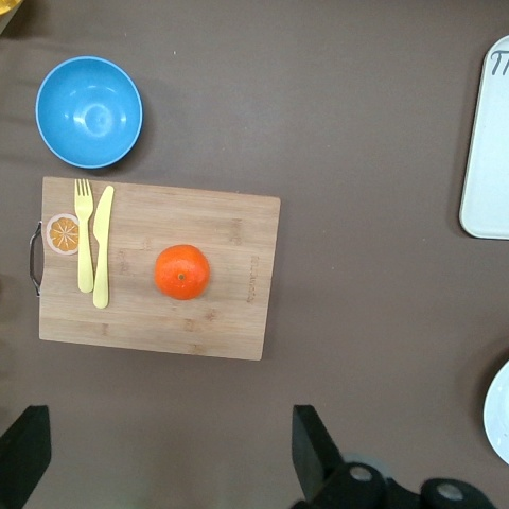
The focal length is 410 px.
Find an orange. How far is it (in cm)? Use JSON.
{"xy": [181, 265], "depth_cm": 52.2}
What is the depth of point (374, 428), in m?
0.63
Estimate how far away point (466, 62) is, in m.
0.54
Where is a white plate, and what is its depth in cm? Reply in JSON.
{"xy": [497, 200], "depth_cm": 56.5}
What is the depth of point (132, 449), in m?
0.64
